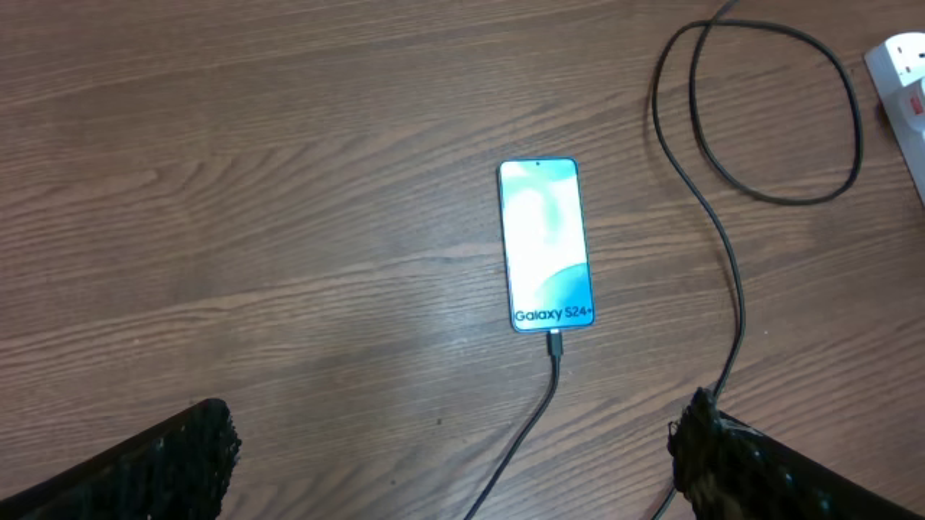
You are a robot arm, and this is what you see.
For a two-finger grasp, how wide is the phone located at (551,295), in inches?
It's about 3 inches across.

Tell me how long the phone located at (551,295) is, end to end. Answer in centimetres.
Somewhere around 16 centimetres.

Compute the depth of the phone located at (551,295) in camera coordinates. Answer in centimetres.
42 centimetres from the camera.

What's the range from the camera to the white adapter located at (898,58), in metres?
Maybe 0.48 metres.

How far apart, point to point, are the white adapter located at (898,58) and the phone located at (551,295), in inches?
Close to 17 inches.

